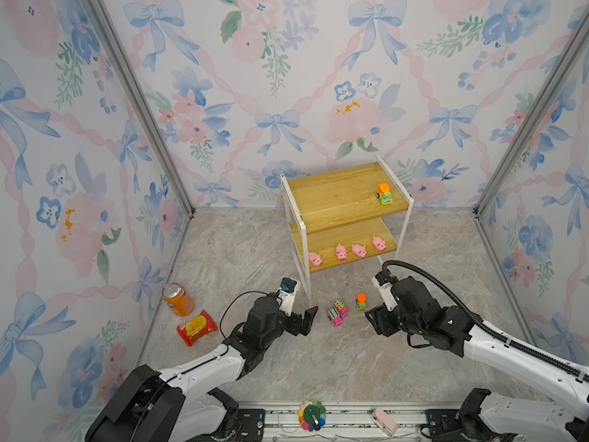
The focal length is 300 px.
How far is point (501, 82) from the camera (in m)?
0.876
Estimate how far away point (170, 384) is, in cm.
46.2
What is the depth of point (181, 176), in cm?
113.3
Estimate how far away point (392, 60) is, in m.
0.842
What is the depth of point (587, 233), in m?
0.765
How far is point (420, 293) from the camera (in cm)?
60.4
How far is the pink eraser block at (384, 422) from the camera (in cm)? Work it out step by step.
Physical span ≈ 7.4 cm
Edges: (373, 410), (396, 433)
Apparent span = √((396 - 373)² + (433 - 410)²) = 33 px
Depth = focal length × physical span / apparent span = 300 × 7.4 / 33 = 67.3 cm
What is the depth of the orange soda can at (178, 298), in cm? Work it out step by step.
Physical span ≈ 11.6 cm
Edges: (164, 284), (192, 311)
Apparent span = √((192 - 164)² + (311 - 284)²) = 39 px
Depth = focal length × physical span / apparent span = 300 × 11.6 / 39 = 89.2 cm
